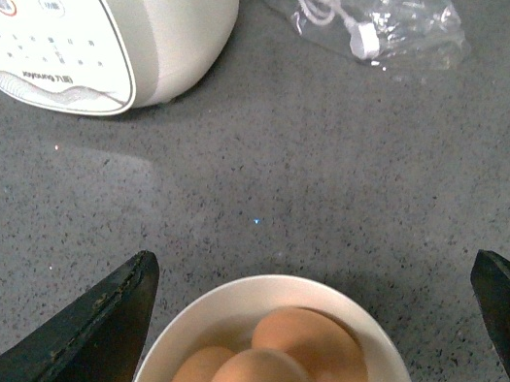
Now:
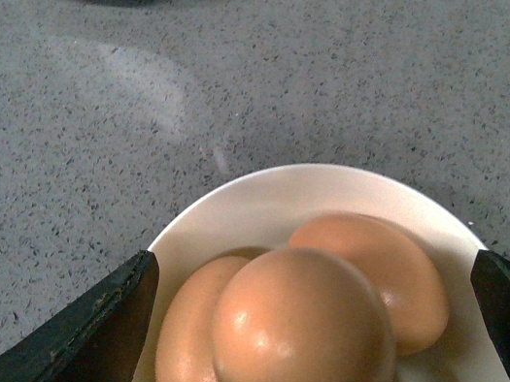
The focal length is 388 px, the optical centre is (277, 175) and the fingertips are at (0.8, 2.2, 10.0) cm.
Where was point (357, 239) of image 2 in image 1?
[303, 331]
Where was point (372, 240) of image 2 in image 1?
[312, 332]
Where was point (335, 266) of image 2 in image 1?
[282, 363]
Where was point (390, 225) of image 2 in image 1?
[326, 318]
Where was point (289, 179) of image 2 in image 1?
[253, 288]
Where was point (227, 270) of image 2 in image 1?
[210, 361]
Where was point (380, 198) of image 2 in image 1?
[317, 299]
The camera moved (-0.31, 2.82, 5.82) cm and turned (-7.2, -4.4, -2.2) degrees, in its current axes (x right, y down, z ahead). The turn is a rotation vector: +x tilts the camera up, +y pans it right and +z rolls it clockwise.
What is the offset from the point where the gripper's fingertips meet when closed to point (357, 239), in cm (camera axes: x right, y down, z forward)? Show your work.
In image 1: (303, 331)
Lens distortion: small
Without the rotation = (303, 331) rotated by (7.2, 4.4, 2.2) degrees = (327, 279)
Parallax in y = 279 - 239 = 40 px
Pixels from centre = 279 - 175 = 104 px
Depth = (focal length × move down - pixels from centre × move ahead) / parallax = (388 × 2.82 - 104 × 5.82) / 40 = (1094.16 - 605.28) / 40 = 488.88 / 40 = 12.2 cm
Right of the camera = (x - centre x) × depth / focal length = (357 - 277) × 12.2 / 388 = 2.5 cm
Down from the camera = (y - centre y) × depth / focal length = (239 - 175) × 12.2 / 388 = 2.0 cm
From the fingertips = (right, down, depth) - fingertips = (2.5, 2.0, 12.2) - (0.8, 2.2, 10.0) = (1.7, -0.2, 2.2) cm
Between the fingers? no
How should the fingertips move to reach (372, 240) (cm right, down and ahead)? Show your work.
In image 1: (312, 332)
Lens distortion: small
Without the rotation = (312, 332) rotated by (7.2, 4.4, 2.2) degrees = (335, 281)
Parallax in y = 281 - 240 = 41 px
Pixels from centre = 281 - 175 = 106 px
Depth = (focal length × move down - pixels from centre × move ahead) / parallax = (388 × 2.82 - 106 × 5.82) / 41 = (1094.16 - 616.92) / 41 = 477.24 / 41 = 11.6 cm
Right of the camera = (x - centre x) × depth / focal length = (372 - 277) × 11.6 / 388 = 2.8 cm
Down from the camera = (y - centre y) × depth / focal length = (240 - 175) × 11.6 / 388 = 1.9 cm
From the fingertips = (right, down, depth) - fingertips = (2.8, 1.9, 11.6) - (0.8, 2.2, 10.0) = (2.0, -0.3, 1.6) cm
Between the fingers? maybe
